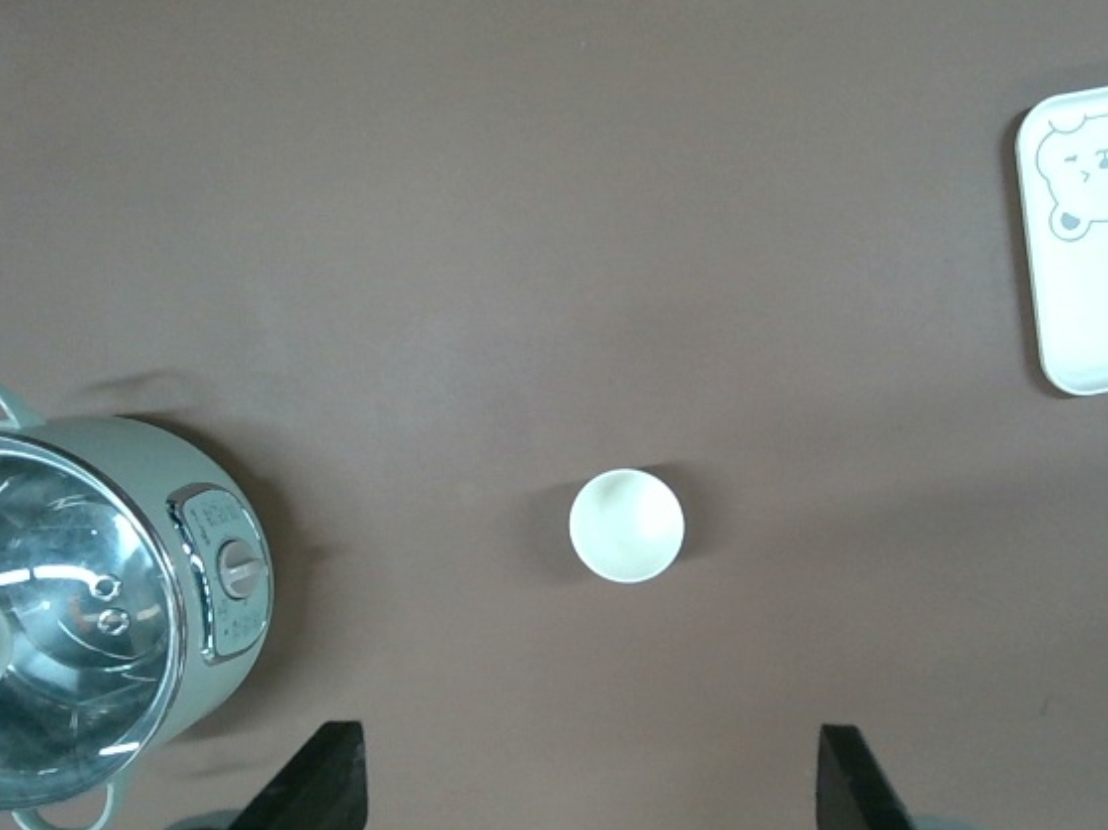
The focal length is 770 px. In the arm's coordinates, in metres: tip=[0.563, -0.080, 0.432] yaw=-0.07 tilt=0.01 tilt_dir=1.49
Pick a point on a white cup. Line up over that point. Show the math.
White cup: pixel (626, 525)
Spot straight below the gripper: (627, 513)
Error right in the image ≈ 0.000 m
Error up in the image ≈ -0.009 m
Image right, in the arm's axes = (cos(yaw), sin(yaw)) = (cos(-0.07), sin(-0.07)) = (0.998, -0.070)
Image up, in the arm's axes = (-sin(yaw), cos(yaw)) = (0.070, 0.998)
Move = error right · image right + error up · image up = 0.000 · (0.998, -0.070) + (-0.009) · (0.070, 0.998) = (-0.001, -0.009) m
Goal = tip + move = (0.563, -0.080) + (-0.001, -0.009) = (0.562, -0.089) m
Length of the move = √((-0.001)² + (-0.009)²) = 0.009 m
Already lined up (within 0.02 m)? 0.009 < 0.02, so yes
